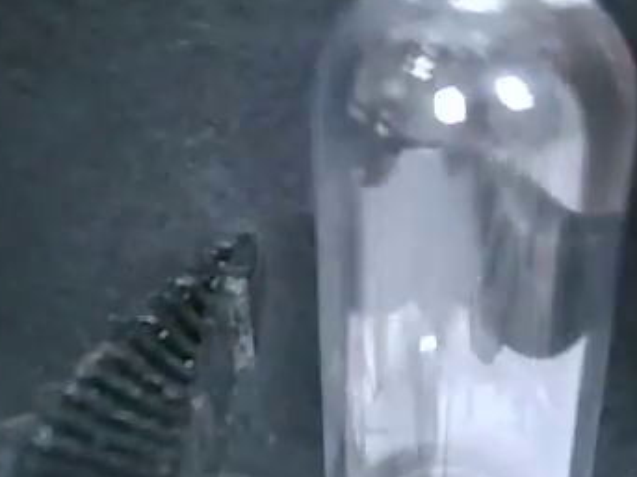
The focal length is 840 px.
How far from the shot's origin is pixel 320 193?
0.441 feet

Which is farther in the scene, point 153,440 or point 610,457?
point 610,457

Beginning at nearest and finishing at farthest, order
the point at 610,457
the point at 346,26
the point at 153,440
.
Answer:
the point at 153,440 < the point at 346,26 < the point at 610,457

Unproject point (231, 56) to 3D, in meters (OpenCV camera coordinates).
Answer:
(-0.013, -0.027, 0.125)

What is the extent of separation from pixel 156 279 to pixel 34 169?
0.027 meters

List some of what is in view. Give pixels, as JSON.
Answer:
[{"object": "uncapped bottle", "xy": [480, 84]}]

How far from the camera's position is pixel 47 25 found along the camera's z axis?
0.123m

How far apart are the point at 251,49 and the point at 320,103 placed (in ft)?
0.043

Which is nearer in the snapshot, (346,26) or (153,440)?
(153,440)

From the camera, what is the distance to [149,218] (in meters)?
0.139

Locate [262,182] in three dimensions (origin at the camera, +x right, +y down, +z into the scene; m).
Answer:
(-0.009, -0.009, 0.135)

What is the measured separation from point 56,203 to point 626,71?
0.301ft

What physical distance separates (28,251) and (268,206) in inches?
1.59

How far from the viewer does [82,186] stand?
13.6cm

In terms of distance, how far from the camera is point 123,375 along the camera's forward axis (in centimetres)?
10.3

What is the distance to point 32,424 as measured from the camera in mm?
96

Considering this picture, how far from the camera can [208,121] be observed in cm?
13.0

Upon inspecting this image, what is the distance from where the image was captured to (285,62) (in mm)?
125
